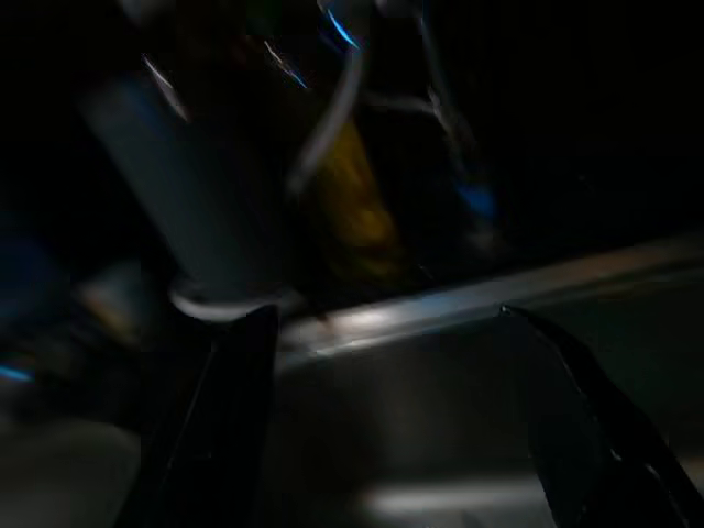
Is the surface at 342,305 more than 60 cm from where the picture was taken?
No
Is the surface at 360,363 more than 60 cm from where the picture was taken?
No
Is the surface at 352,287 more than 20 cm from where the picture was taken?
Yes
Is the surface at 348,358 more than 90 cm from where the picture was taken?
No
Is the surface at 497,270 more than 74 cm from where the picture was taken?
No
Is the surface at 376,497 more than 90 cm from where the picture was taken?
No
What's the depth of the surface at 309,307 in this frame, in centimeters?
40.1 cm
